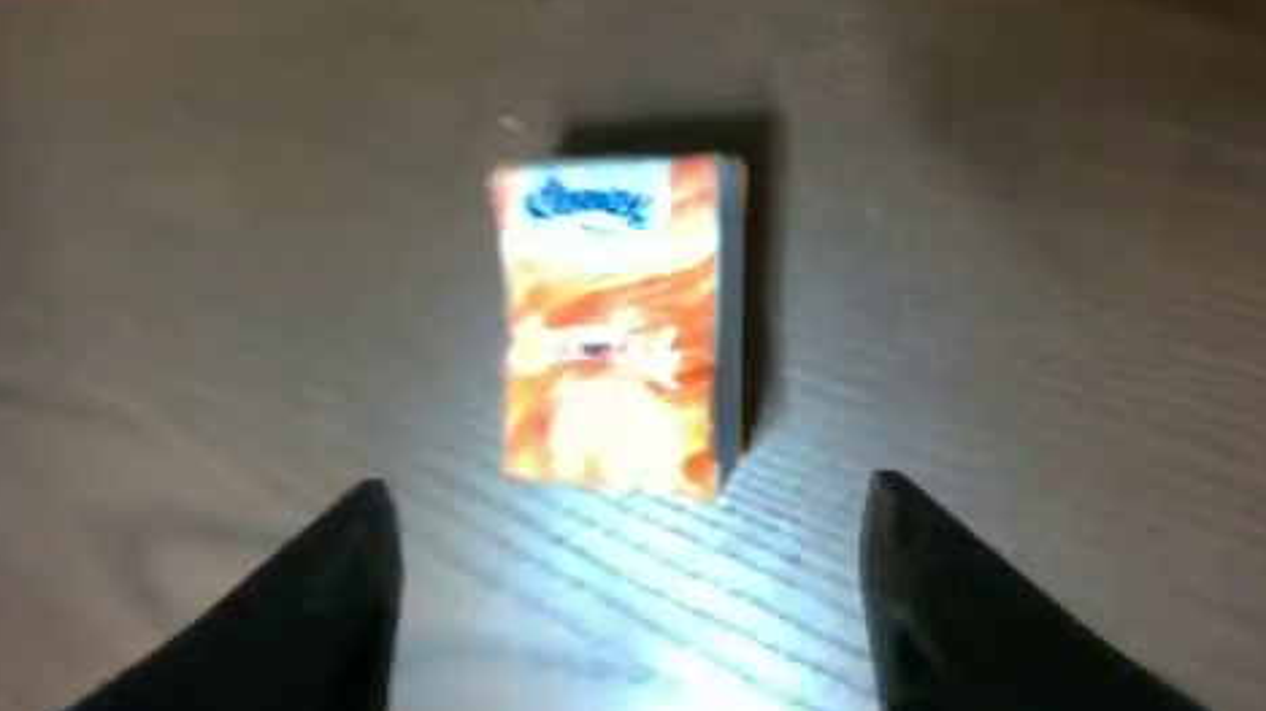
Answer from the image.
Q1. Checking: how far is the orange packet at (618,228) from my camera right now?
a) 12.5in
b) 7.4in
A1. b) 7.4in

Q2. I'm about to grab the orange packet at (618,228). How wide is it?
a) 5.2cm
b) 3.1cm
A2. a) 5.2cm

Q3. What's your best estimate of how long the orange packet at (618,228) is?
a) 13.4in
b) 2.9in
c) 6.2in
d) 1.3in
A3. b) 2.9in

